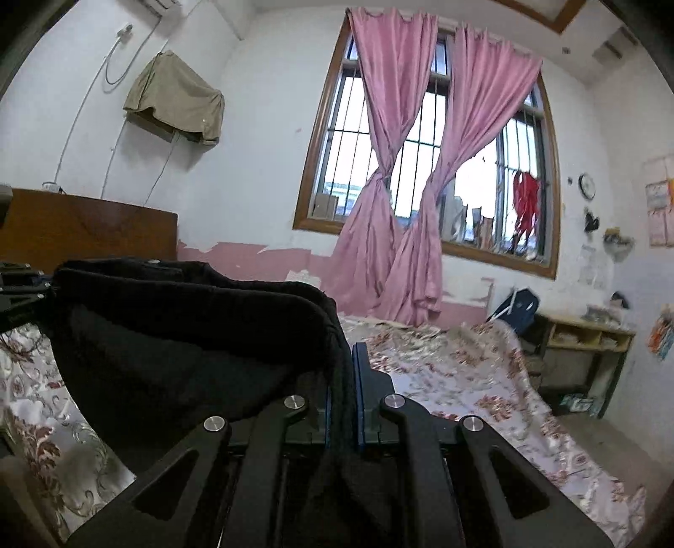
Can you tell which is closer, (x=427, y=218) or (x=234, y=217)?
(x=427, y=218)

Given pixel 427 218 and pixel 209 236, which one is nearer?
pixel 427 218

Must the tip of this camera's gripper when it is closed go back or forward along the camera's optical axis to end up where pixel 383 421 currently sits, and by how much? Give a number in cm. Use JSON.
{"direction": "back", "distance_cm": 6.4}

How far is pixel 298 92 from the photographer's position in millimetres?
1462

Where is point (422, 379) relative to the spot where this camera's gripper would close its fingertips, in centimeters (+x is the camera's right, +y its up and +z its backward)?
(25.5, -24.8, -60.3)

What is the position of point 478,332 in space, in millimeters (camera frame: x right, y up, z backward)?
(727, -243, -1201)

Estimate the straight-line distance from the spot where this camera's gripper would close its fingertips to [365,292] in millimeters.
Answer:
1325

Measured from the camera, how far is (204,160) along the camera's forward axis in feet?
5.23

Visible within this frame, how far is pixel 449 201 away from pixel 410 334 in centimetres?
84.0

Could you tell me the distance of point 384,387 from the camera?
79mm

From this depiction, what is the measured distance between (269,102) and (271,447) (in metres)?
2.04

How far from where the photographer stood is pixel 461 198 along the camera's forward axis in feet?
4.70

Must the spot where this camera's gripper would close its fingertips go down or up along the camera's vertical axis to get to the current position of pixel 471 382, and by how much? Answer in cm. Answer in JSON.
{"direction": "down", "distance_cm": 33.5}

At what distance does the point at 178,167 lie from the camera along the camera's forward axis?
1504 mm

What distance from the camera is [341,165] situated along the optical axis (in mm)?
1519

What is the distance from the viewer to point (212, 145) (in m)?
1.58

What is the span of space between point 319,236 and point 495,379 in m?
1.20

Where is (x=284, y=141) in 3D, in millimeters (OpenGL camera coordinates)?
(-353, 946, -1509)

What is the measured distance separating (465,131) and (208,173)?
5.771 feet

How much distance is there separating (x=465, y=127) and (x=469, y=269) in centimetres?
90.8

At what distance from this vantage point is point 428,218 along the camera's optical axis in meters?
1.40

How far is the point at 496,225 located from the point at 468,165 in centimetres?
42.8

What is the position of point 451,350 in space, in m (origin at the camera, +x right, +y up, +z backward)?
(0.546, -0.310, -1.149)

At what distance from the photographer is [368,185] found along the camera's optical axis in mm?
1456
